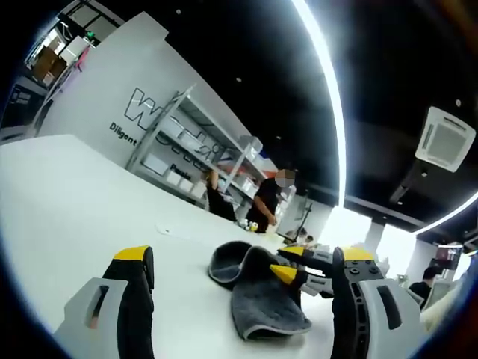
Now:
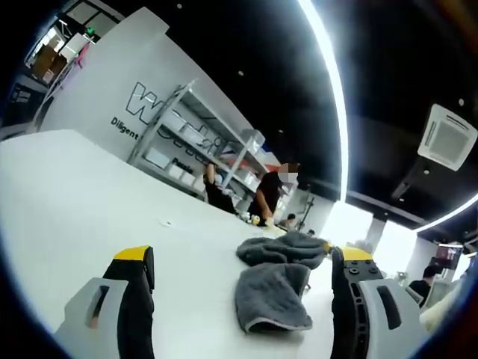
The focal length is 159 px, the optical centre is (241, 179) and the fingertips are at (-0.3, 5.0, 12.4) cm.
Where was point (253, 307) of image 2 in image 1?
[250, 315]
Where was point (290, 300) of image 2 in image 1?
[287, 307]
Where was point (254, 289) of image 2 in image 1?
[250, 298]
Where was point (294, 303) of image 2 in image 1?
[291, 310]
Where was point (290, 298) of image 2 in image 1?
[287, 306]
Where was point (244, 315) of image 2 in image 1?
[242, 323]
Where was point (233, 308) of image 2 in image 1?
[230, 316]
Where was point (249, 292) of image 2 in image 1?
[245, 301]
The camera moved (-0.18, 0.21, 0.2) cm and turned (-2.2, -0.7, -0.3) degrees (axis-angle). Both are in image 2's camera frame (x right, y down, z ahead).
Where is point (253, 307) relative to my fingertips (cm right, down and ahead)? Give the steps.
In image 1: (250, 315)
Lens distortion: too large to triangulate
Estimated depth ≈ 15.9 cm
Right of the camera ≈ 1.6 cm
Down from the camera ≈ 17.0 cm
Offset = (right, down, depth) - fingertips = (1.6, 17.0, 15.9) - (-0.3, 5.0, 12.4) = (1.9, 12.0, 3.5) cm
If I closed now, would that point be between the fingertips? no
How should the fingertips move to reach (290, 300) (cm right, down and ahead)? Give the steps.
In image 1: (287, 307)
Lens distortion: too large to triangulate
Estimated depth ≈ 17.9 cm
Right of the camera ≈ 7.3 cm
Down from the camera ≈ 18.2 cm
Offset = (right, down, depth) - fingertips = (7.3, 18.2, 17.9) - (-0.3, 5.0, 12.4) = (7.6, 13.2, 5.5) cm
If I closed now, would that point be between the fingertips? no
